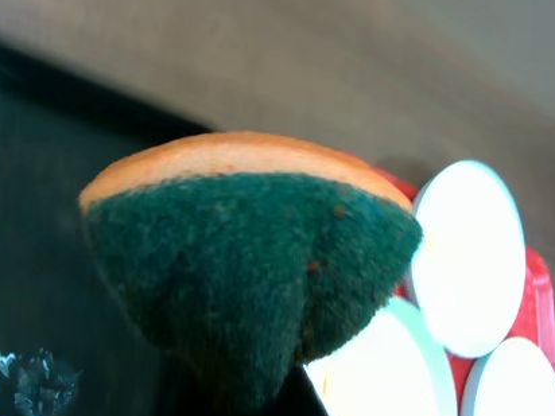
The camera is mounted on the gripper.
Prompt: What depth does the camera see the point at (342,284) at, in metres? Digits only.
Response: 0.075

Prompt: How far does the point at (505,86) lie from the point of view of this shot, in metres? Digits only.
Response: 0.622

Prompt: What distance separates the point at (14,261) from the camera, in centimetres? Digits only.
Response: 22.0

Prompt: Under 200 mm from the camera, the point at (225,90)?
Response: no

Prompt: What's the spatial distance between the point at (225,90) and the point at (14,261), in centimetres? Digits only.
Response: 18.8

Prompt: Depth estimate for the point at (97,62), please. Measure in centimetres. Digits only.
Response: 27.1

